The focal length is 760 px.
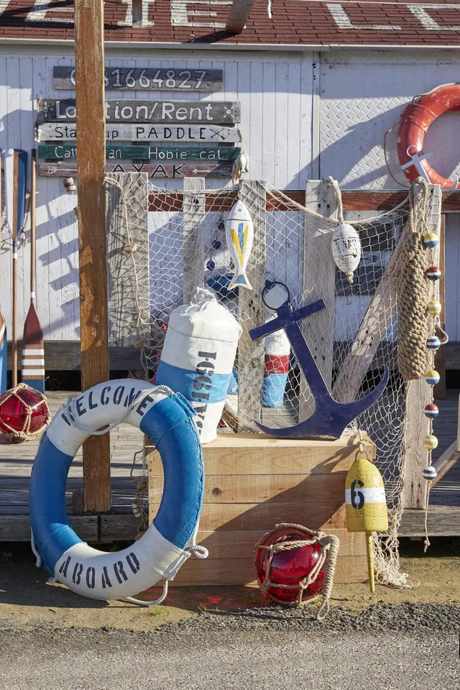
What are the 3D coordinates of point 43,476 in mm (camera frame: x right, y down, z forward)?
(-882, 620, 3590)

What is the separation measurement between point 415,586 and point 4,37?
5.78m

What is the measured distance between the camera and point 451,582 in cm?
374

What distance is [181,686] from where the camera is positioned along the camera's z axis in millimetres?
2811

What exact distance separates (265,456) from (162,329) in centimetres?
119

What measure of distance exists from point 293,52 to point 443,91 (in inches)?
56.5

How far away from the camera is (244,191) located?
4.05 metres

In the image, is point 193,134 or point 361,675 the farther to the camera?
point 193,134

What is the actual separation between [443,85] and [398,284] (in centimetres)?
417

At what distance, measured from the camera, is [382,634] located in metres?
3.20

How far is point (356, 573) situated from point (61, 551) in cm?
141

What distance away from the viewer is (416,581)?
3.73 m

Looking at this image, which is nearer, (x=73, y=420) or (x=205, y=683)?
(x=205, y=683)

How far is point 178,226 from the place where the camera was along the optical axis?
7.12 metres

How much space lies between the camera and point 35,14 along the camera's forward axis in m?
7.09

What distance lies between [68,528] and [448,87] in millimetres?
5529

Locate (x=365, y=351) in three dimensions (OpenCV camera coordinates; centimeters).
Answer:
(73, 3, 408)

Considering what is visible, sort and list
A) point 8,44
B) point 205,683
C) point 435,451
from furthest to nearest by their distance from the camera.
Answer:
point 8,44 > point 435,451 > point 205,683

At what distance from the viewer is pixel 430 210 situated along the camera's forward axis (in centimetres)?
379

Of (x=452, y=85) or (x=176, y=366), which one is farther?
(x=452, y=85)

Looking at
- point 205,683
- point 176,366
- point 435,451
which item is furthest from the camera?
point 435,451

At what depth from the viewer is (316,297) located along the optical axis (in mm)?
4152

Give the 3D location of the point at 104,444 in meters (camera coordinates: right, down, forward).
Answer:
(-0.62, 0.49, 3.77)
